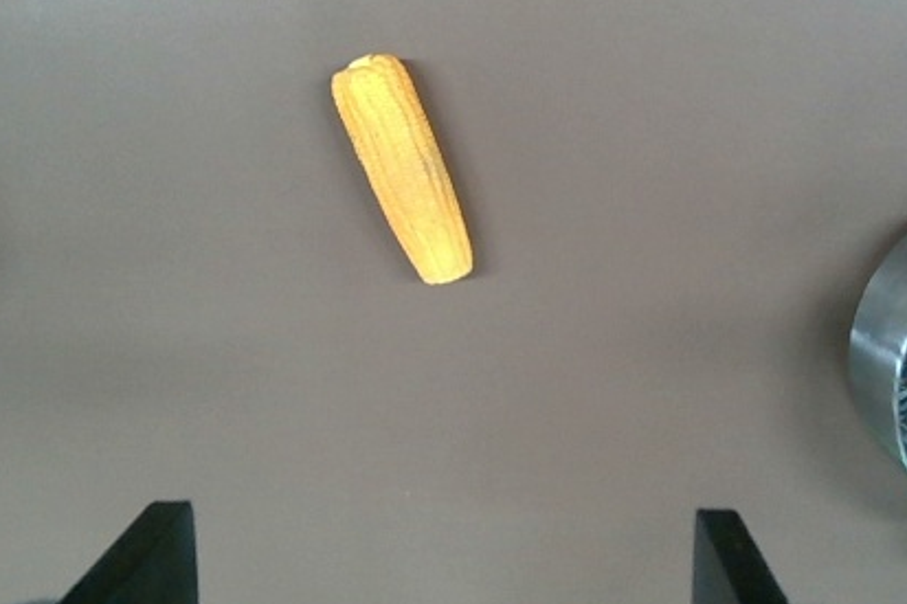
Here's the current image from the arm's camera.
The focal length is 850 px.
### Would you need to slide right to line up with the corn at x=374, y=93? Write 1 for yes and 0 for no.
0

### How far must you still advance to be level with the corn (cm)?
37.8

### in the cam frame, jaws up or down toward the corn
up

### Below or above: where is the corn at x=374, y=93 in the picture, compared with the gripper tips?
above

